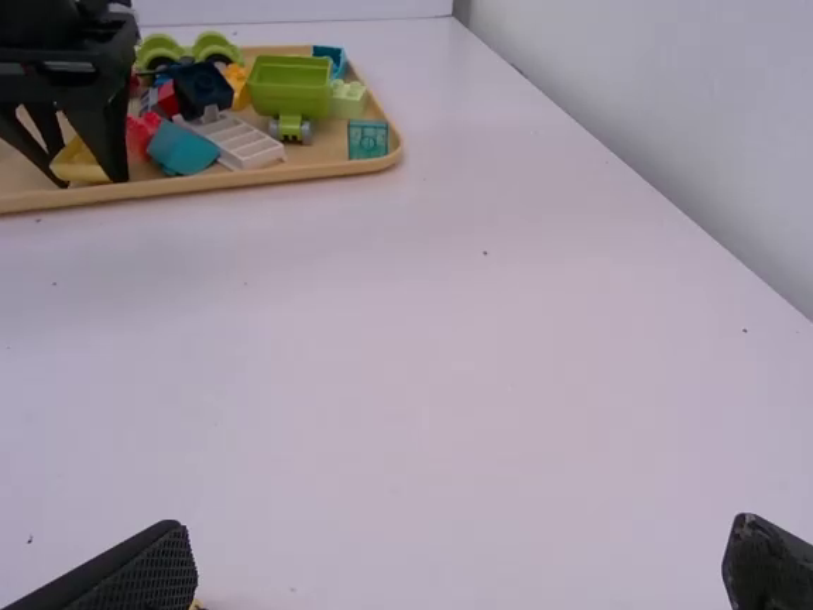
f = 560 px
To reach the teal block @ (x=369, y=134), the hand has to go left.
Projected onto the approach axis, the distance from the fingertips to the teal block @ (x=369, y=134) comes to 40.6 centimeters.
